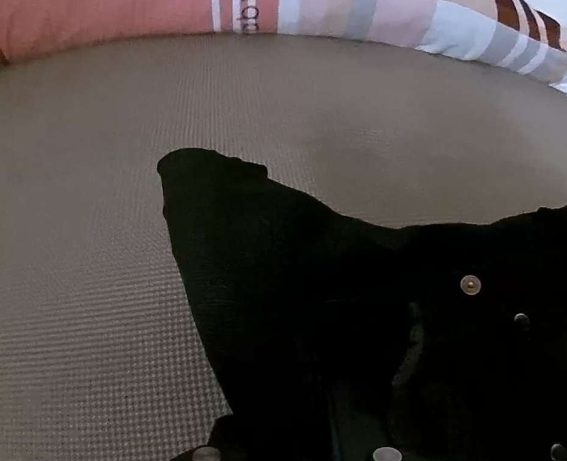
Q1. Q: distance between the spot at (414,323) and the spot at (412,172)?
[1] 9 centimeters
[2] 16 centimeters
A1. 2

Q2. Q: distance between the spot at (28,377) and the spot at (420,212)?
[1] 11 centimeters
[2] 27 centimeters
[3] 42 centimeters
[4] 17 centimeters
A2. 2

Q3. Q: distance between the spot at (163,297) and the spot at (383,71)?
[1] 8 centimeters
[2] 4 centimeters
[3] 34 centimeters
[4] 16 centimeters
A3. 3

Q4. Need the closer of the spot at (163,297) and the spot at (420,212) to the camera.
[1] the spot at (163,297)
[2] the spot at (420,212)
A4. 1

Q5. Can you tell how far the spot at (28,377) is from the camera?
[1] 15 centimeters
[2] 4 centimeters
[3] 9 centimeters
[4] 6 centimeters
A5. 1

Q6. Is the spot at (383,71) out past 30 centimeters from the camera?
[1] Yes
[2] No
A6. 1

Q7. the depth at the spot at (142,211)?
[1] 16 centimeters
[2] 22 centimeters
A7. 2

